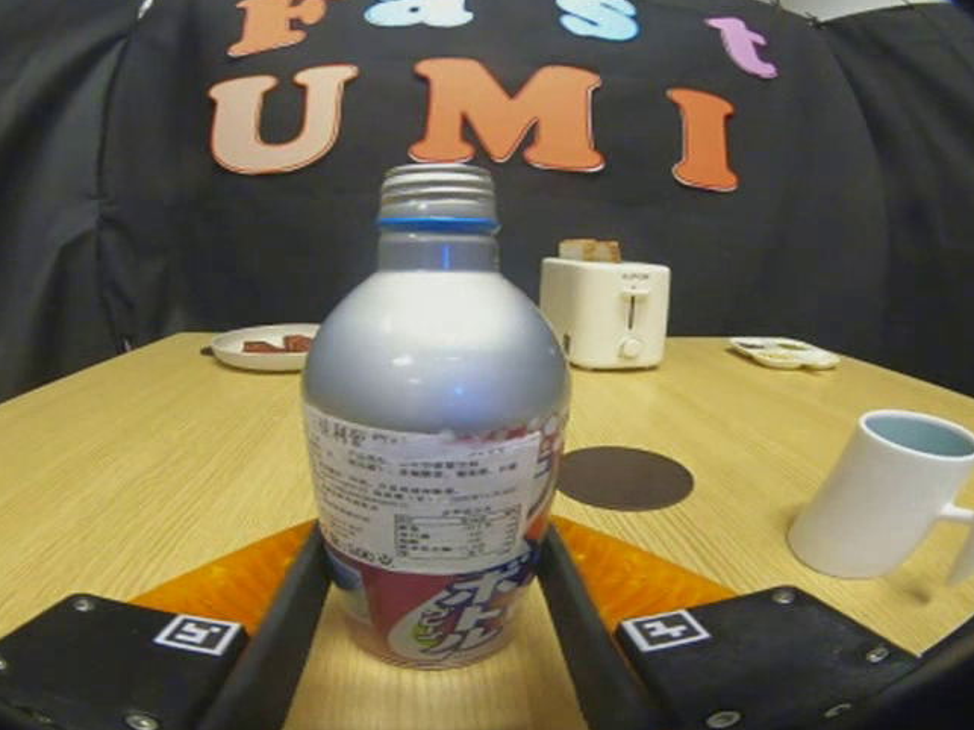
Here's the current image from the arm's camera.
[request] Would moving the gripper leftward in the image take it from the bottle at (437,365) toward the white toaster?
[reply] no
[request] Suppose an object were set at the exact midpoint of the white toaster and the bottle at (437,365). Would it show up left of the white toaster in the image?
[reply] yes
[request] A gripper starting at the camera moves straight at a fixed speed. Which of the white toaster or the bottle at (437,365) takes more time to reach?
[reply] the white toaster
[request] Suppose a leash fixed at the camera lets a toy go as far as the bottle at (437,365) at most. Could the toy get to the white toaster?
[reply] no
